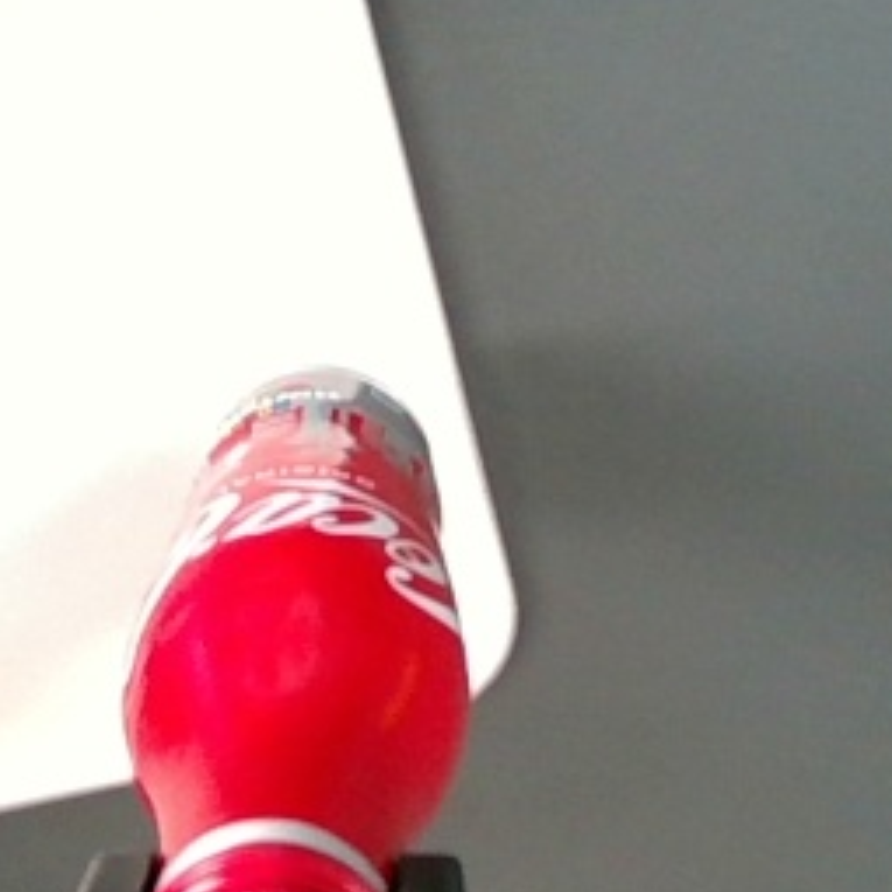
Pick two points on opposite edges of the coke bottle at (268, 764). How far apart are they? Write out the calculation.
True size ≈ 3.9 cm
Edge pixels: (126, 734), (437, 801)
Apparent size = √((437 - 126)² + (801 - 734)²) = 318 px
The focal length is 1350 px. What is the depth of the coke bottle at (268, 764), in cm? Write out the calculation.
Distance = focal length · true size / apparent size = 1350 · 3.9 / 318 = 16.6 cm
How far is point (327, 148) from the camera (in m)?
0.378
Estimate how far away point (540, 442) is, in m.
0.399
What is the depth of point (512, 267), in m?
0.386
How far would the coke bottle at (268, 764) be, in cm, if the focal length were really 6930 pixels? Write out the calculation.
Distance = focal length · true size / apparent size = 6930 · 3.9 / 318 = 85.0 cm
